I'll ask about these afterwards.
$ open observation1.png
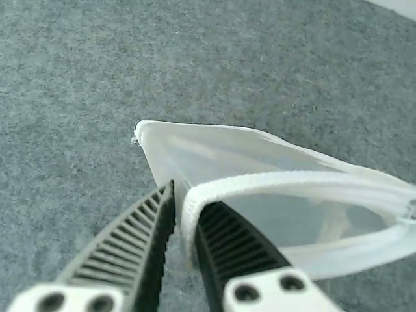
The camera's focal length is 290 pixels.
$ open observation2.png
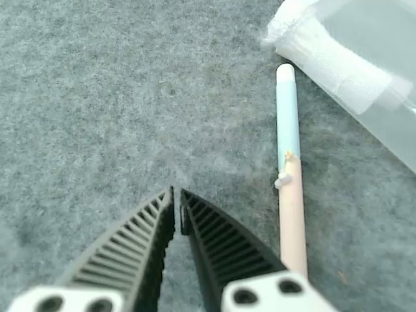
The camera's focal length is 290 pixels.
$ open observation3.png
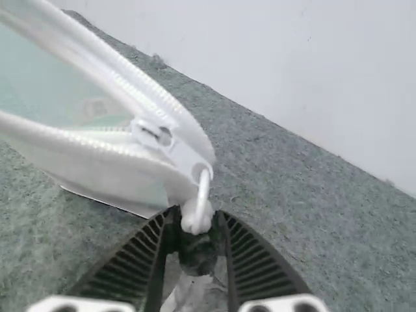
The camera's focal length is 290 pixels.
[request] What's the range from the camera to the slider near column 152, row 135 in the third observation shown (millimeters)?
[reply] 107mm
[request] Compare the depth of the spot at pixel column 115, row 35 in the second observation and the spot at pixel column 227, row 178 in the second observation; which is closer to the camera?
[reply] The spot at pixel column 227, row 178 in the second observation
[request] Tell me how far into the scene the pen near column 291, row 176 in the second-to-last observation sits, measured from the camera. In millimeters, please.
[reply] 155mm
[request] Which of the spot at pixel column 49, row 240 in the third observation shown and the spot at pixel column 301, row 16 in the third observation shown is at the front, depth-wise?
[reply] The spot at pixel column 49, row 240 in the third observation shown
